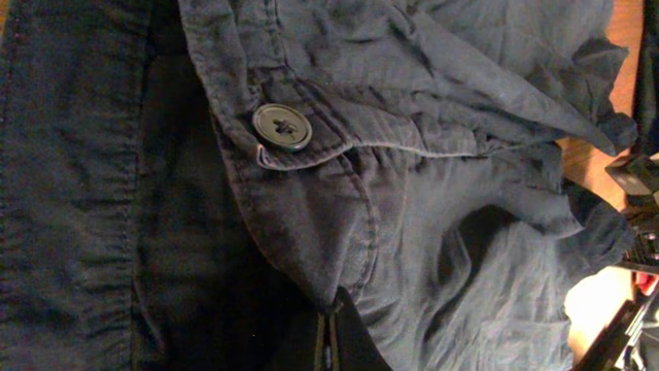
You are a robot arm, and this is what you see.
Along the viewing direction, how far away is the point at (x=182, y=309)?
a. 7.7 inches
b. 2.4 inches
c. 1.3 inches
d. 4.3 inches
d
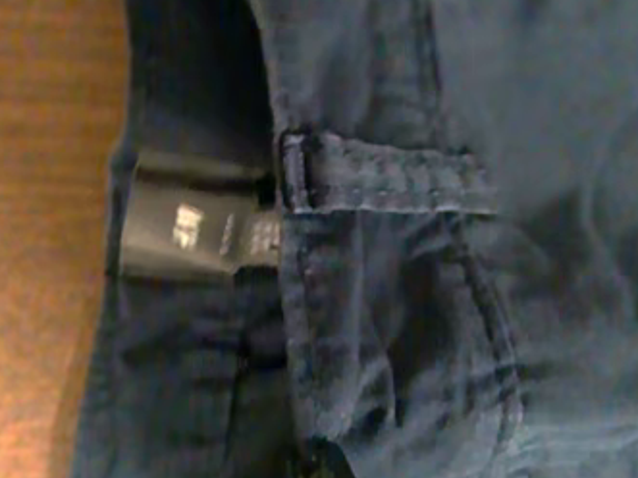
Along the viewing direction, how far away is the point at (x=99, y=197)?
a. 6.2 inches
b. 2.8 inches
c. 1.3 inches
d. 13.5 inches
a
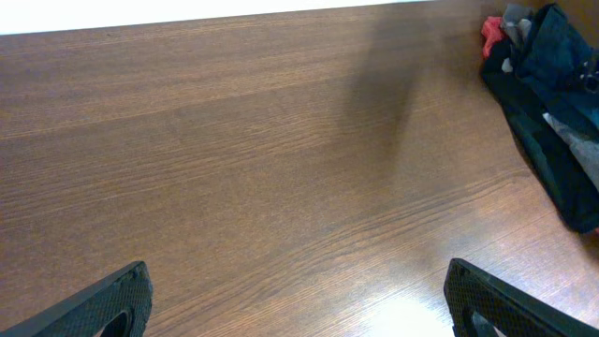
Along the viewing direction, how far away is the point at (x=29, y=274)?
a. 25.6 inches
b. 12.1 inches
b
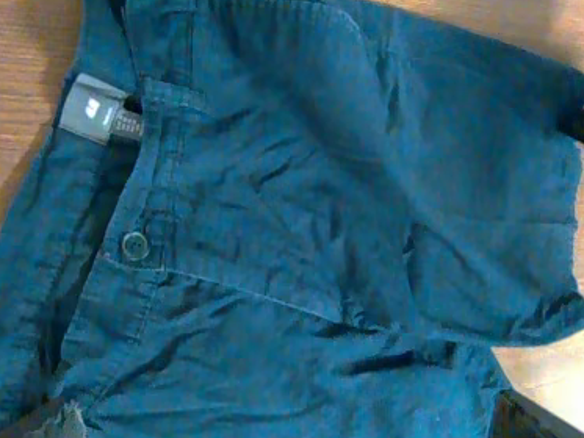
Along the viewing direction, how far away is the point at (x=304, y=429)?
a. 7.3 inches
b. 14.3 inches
b
